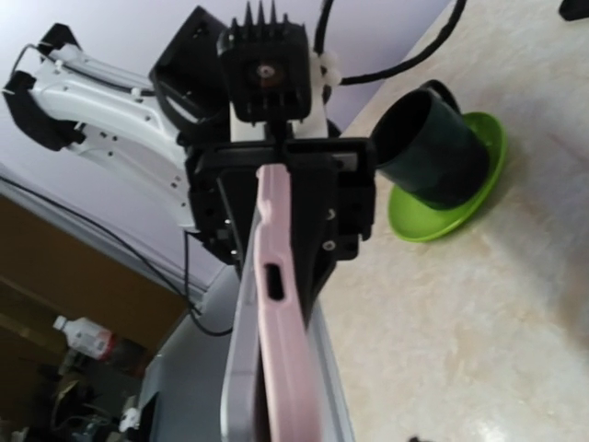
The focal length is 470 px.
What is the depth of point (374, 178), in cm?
24.6
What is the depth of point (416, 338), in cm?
38.3
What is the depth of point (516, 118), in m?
0.418
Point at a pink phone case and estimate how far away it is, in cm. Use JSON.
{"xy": [276, 304], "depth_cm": 13.1}
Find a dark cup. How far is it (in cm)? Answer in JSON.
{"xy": [433, 147], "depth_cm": 38.1}
